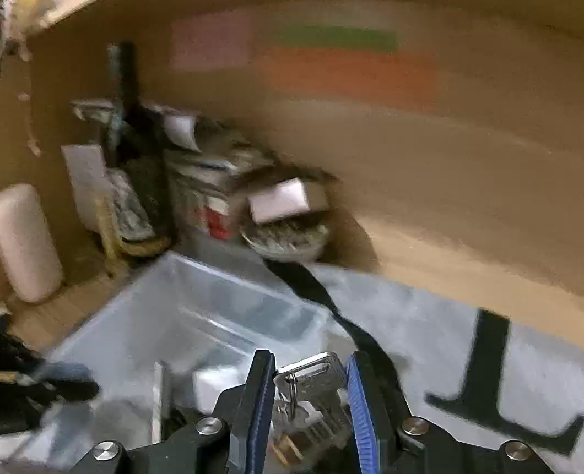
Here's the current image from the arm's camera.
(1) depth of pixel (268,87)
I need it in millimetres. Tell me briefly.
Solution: About 422 mm.
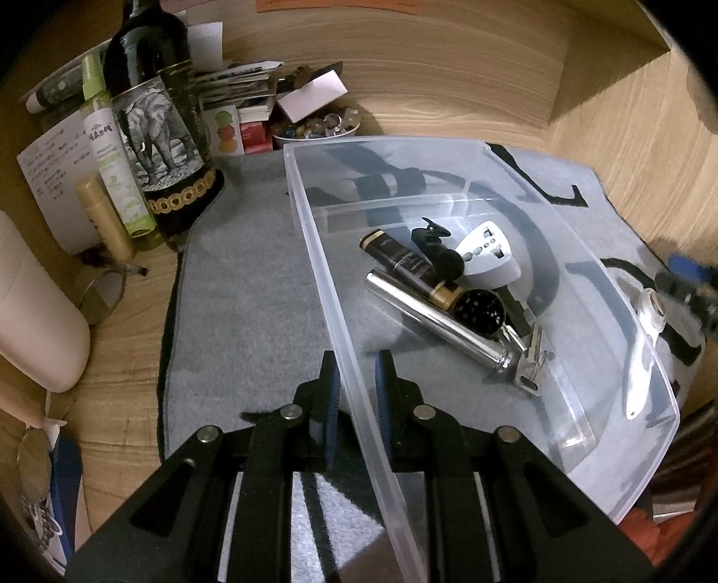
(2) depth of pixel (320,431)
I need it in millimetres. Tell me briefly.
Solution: About 71 mm.
